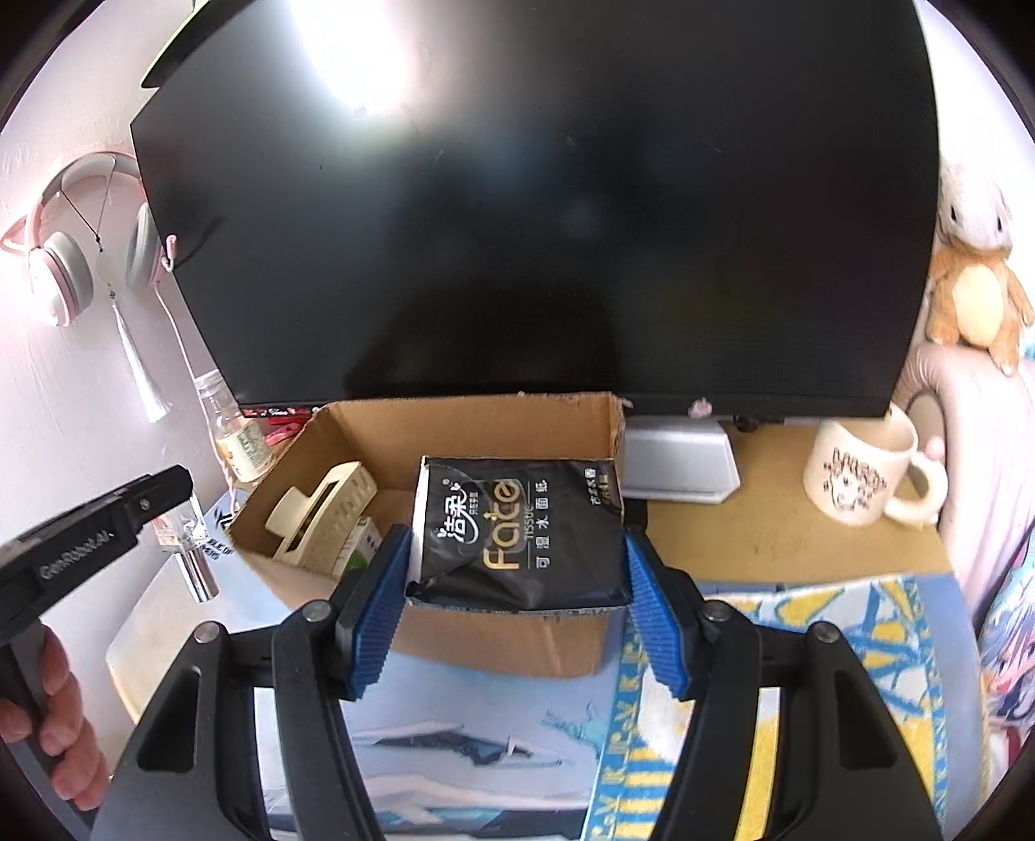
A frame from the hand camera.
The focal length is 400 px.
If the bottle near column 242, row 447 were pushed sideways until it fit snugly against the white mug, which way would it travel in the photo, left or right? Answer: right
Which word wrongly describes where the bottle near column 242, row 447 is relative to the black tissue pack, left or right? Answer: right
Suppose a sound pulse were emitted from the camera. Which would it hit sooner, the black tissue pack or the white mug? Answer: the black tissue pack
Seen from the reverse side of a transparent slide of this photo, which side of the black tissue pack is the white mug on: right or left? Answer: left
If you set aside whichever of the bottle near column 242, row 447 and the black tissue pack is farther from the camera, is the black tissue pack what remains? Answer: yes
